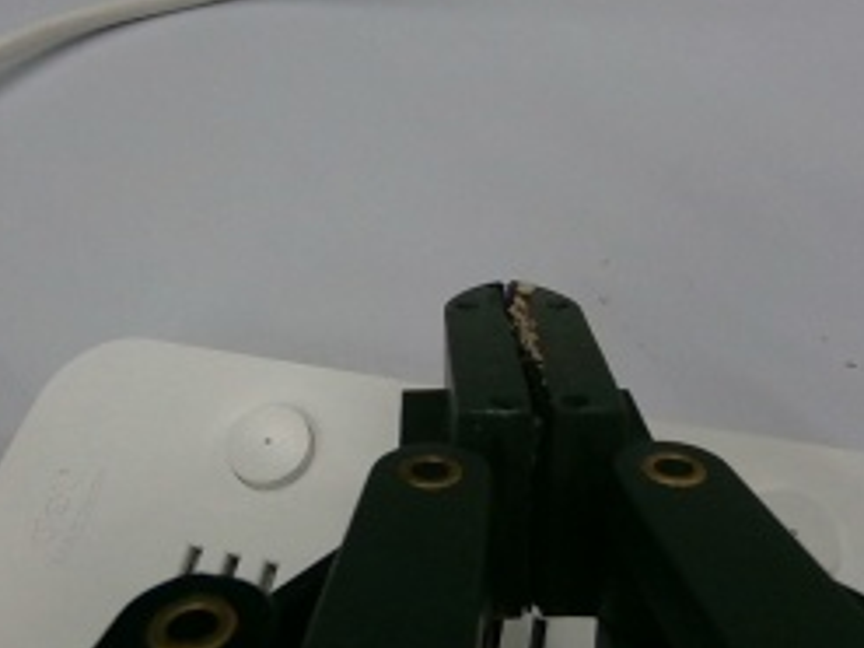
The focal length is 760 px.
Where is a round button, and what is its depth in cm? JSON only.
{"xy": [274, 429], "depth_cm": 12.9}
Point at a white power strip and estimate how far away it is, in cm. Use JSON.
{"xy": [190, 460], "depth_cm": 12.8}
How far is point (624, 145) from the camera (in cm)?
20.5
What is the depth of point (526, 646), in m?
0.11
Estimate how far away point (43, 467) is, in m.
0.13
